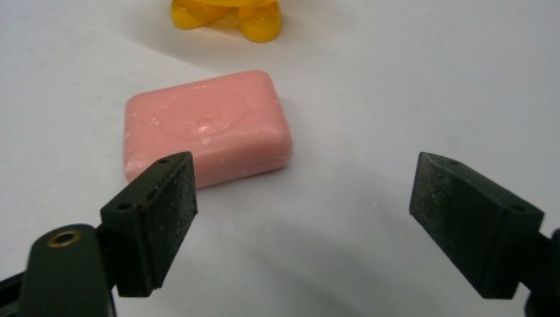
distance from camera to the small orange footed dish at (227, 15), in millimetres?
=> The small orange footed dish at (227, 15) sits 226 millimetres from the camera.
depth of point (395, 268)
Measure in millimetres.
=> The distance from the camera to point (395, 268) is 124 millimetres.
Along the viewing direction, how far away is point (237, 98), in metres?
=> The range from the camera to point (237, 98) is 0.140 metres.
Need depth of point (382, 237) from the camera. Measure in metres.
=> Point (382, 237) appears at a camera distance of 0.131 metres.
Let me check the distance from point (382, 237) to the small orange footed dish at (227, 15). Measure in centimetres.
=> Going straight from point (382, 237) to the small orange footed dish at (227, 15) covers 19.8 centimetres.
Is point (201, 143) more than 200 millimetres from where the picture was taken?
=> no
